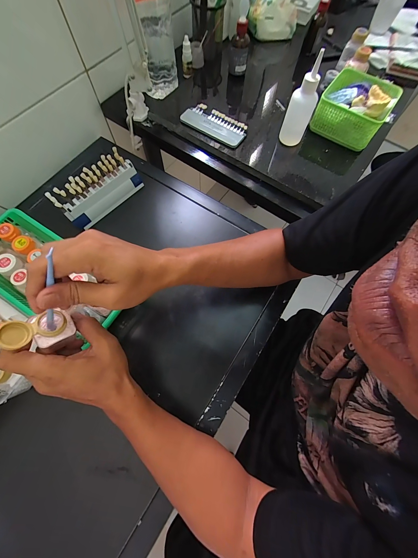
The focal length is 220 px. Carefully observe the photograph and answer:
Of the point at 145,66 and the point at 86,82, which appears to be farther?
the point at 86,82

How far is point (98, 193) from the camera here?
47.2 cm

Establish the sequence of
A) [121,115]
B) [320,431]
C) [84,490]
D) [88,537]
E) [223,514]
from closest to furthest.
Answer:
[223,514] < [320,431] < [88,537] < [84,490] < [121,115]

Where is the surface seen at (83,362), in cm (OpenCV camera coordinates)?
(-14.8, 9.9, 26.5)

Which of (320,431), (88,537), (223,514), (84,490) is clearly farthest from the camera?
(84,490)

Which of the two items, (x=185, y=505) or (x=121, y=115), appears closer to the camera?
(x=185, y=505)

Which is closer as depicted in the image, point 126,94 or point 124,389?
point 124,389

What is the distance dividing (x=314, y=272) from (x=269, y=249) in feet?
0.29

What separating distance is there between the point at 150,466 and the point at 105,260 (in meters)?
0.27

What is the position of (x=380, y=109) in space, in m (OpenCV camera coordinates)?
(0.348, -0.342, 0.454)

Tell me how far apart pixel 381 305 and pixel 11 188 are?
2.857 ft

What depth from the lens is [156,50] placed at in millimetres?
499

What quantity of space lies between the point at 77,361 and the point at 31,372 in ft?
0.14

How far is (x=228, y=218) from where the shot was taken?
0.51m

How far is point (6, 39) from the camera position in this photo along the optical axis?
64.6 centimetres

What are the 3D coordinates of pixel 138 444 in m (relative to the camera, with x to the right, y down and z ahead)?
(-0.090, 0.212, 0.288)

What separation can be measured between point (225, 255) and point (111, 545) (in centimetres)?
53.9

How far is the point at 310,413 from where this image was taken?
0.35 metres

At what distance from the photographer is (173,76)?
0.56 metres

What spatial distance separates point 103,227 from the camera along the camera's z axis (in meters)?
0.50

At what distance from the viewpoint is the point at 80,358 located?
26.8cm

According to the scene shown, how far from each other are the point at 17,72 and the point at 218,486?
120.6cm

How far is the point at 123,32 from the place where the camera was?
41.7 centimetres
